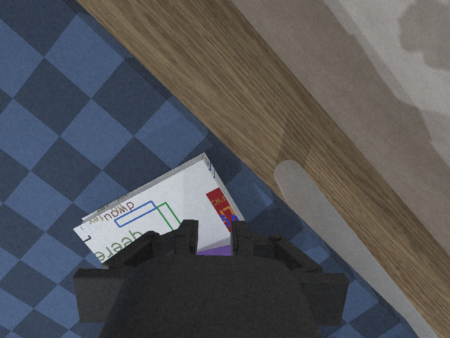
What is the depth value of the spot at pixel (23, 165)?
(A) 241 mm (B) 115 mm (C) 54 mm

A

Is the separation between the spot at pixel (122, 66) and the tool tip below 90 mm?
(A) No (B) Yes

A

Find the offset of the spot at pixel (85, 106) from the fingertip point, expressed in the gripper frame.
(A) left by 100 mm; up by 60 mm; forward by 84 mm (B) right by 100 mm; up by 60 mm; forward by 84 mm (C) left by 100 mm; down by 60 mm; forward by 84 mm (D) right by 100 mm; down by 60 mm; forward by 84 mm

A

